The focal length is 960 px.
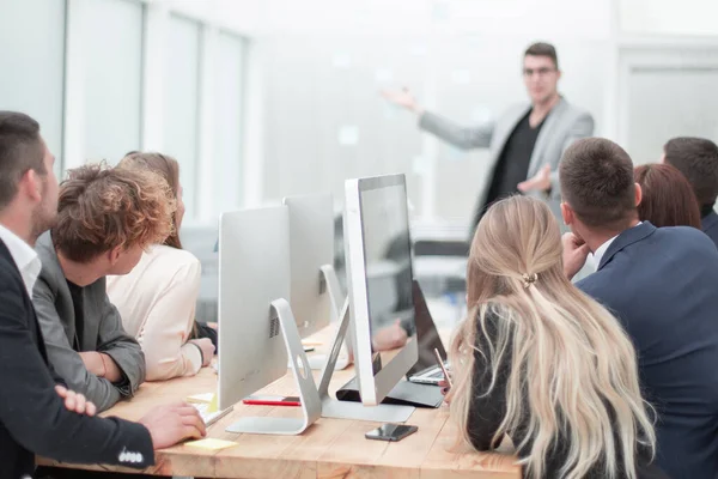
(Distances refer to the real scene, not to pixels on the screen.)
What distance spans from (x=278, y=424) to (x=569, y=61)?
5.63 metres

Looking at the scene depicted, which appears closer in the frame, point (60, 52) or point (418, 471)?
point (418, 471)

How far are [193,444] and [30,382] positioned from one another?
0.38 m

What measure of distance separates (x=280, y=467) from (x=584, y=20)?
19.5 feet

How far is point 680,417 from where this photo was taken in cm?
211

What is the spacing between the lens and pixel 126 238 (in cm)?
210

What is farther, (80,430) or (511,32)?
(511,32)

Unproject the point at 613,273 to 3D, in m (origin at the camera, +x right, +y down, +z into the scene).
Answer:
(0.57, 0.08, 2.16)

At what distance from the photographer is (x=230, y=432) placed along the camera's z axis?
202cm

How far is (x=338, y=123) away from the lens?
7711 mm

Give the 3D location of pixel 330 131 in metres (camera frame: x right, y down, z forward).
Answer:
(-0.23, -0.87, 7.72)

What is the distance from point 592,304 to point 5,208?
1.12 meters

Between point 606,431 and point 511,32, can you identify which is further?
point 511,32

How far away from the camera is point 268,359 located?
6.97 ft

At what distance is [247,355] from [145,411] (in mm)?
317

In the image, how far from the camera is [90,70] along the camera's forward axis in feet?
16.7

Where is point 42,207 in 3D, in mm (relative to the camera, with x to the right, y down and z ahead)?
(-579, -58, 1759)

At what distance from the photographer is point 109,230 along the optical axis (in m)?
2.10

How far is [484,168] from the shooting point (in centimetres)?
757

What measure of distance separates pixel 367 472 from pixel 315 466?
3.9 inches

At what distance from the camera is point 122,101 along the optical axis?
5586 millimetres

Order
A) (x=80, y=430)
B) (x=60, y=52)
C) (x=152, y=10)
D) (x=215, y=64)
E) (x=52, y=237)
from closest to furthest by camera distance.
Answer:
1. (x=80, y=430)
2. (x=52, y=237)
3. (x=60, y=52)
4. (x=152, y=10)
5. (x=215, y=64)

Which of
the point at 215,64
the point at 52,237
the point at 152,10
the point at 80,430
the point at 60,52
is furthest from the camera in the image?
the point at 215,64
